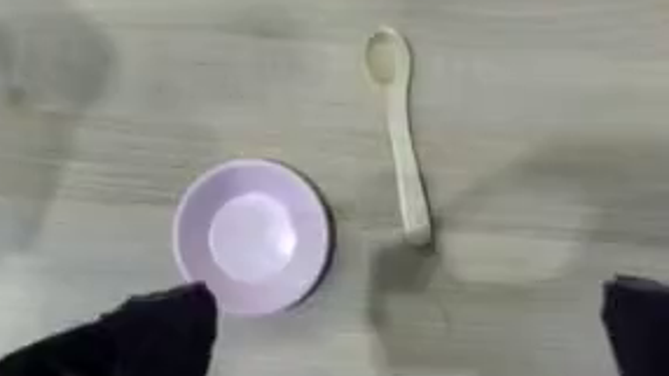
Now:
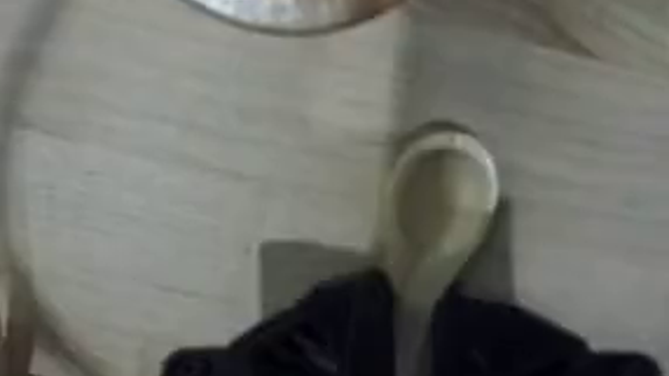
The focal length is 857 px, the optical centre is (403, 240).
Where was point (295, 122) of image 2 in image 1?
[377, 12]
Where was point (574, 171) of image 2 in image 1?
[508, 12]
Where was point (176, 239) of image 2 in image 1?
[331, 76]
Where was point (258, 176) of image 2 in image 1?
[364, 40]
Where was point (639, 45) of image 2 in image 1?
out of view
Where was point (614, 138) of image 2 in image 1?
out of view
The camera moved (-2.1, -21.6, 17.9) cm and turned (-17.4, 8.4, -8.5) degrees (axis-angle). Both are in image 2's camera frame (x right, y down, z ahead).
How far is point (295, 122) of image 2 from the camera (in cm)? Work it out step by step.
Match in image 1: (377, 12)
Lens distortion: small
Without the rotation = (377, 12) rotated by (17.4, -8.4, 8.5) degrees = (297, -319)
Disparity in y = -319 - 122 = -441 px
Pixels from centre = -319 - 240 = -559 px
Depth = (focal length * move down - pixels from centre * move ahead) / disparity = (857 * (-21.6) - (-559) * 17.9) / (-441) = (-18511.2 - (-10006.1)) / (-441) = -8505.1 / (-441) = 19.3 cm
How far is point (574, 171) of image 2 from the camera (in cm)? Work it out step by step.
Match in image 1: (508, 12)
Lens distortion: small
Without the rotation = (508, 12) rotated by (17.4, -8.4, 8.5) degrees = (445, -285)
Disparity in y = -285 - 171 = -456 px
Pixels from centre = -285 - 240 = -525 px
Depth = (focal length * move down - pixels from centre * move ahead) / disparity = (857 * (-21.6) - (-525) * 17.9) / (-456) = (-18511.2 - (-9397.5)) / (-456) = -9113.7 / (-456) = 20.0 cm
